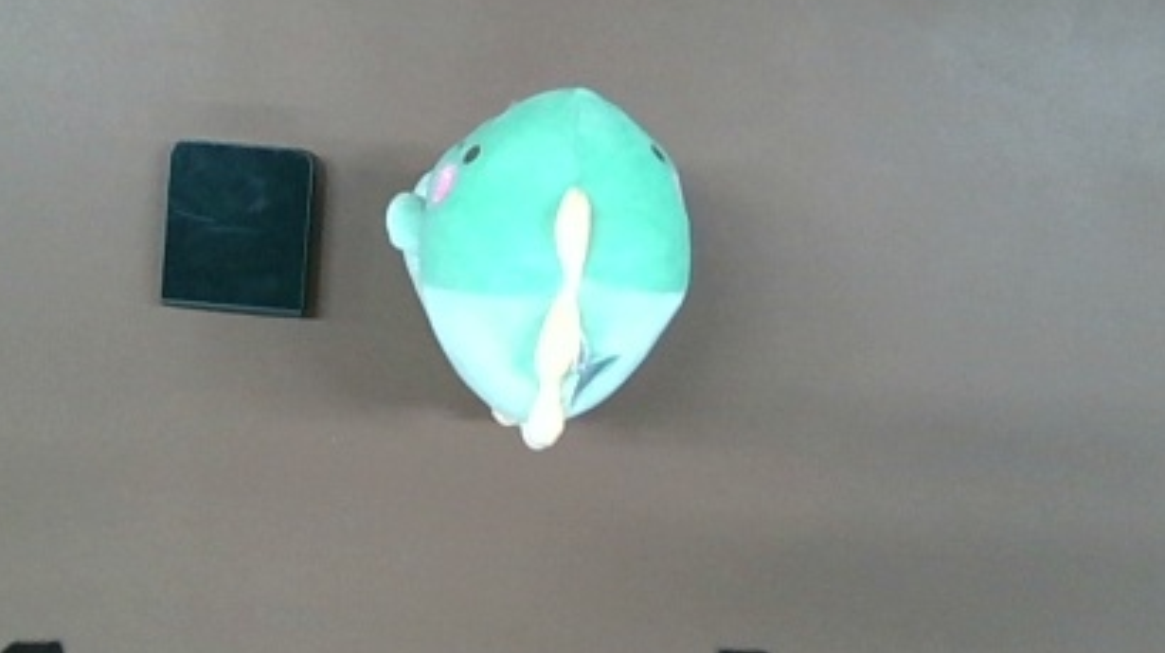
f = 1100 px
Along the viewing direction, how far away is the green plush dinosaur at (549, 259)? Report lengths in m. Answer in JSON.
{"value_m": 0.382}
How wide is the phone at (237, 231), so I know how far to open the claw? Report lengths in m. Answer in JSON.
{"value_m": 0.077}
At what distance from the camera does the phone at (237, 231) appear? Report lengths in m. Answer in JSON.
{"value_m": 0.552}
